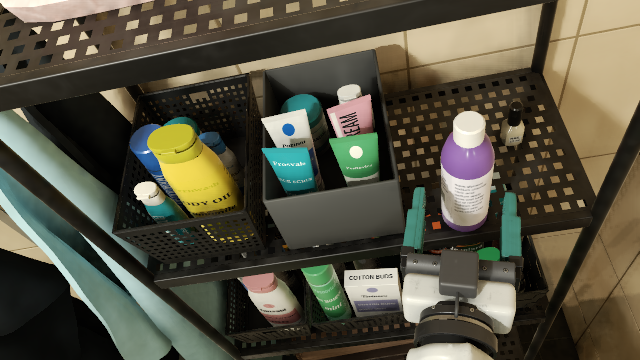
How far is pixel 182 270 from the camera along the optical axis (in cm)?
70.2

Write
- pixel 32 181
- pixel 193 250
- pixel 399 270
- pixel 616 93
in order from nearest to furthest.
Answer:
pixel 32 181 < pixel 193 250 < pixel 616 93 < pixel 399 270

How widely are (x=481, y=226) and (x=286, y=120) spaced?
27.7 cm

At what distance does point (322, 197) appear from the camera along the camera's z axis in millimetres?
586

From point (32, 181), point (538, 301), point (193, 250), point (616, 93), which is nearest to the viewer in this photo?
point (32, 181)

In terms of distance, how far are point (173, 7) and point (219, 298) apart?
2.171 ft

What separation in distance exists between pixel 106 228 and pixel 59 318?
15.52 inches

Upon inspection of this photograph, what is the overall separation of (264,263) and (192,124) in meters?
0.22

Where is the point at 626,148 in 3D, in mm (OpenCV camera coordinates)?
(305, -31, 517)

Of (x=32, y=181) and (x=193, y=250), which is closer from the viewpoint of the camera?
(x=32, y=181)

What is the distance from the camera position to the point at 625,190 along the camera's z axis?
109.2cm

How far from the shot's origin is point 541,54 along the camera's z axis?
74.0 centimetres

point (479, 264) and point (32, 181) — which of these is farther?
point (32, 181)

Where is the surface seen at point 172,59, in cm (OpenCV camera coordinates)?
(-11.0, -9.0, 38.7)

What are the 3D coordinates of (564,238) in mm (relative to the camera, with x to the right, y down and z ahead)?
(615, 147, 1309)

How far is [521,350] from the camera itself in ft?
4.06

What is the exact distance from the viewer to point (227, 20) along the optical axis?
0.39 metres

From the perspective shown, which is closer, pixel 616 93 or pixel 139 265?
pixel 139 265

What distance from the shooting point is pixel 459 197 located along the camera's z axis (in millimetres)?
585

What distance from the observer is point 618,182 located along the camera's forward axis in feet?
1.84

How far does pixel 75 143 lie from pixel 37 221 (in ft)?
0.35

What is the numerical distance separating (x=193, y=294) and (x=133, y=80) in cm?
52.9

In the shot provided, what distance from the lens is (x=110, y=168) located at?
74.5cm
